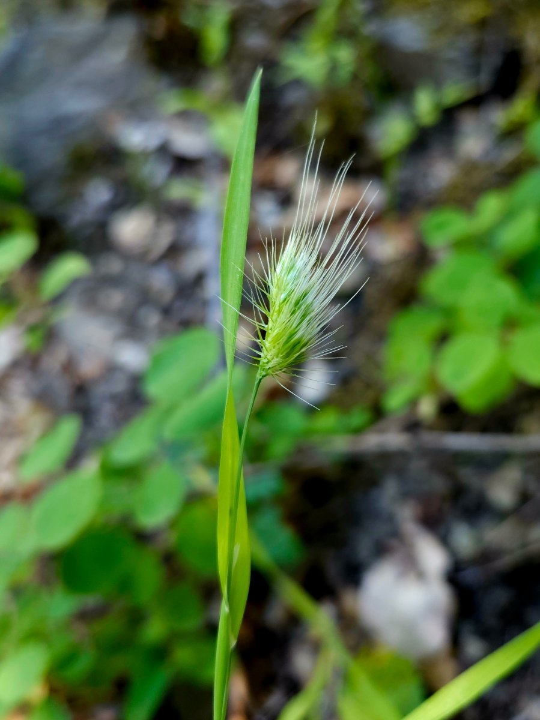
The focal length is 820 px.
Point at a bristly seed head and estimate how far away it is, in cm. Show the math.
Location: (306, 280)
Edge pixels: (277, 379), (345, 163)
Apparent size = sqrt((345 - 277)^2 + (379 - 163)^2) = 226 px
Actual size ≈ 4.2 cm
Depth = focal length * actual size / apparent size = 820 * 4.2 / 226 = 15.2 cm
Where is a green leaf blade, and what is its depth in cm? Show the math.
Location: (237, 221)
Edge pixels: (229, 372), (259, 69)
Apparent size = sqrt((259 - 229)^2 + (372 - 69)^2) = 304 px
Actual size ≈ 5.4 cm
Depth = focal length * actual size / apparent size = 820 * 5.4 / 304 = 14.6 cm
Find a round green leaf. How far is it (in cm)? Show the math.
Location: (65, 510)
Edge pixels: (35, 546), (96, 471)
Apparent size = sqrt((96 - 35)^2 + (546 - 471)^2) = 97 px
Actual size ≈ 2.7 cm
Depth = focal length * actual size / apparent size = 820 * 2.7 / 97 = 22.8 cm
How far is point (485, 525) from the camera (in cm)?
29.9
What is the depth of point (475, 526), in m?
0.300
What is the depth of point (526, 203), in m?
0.295
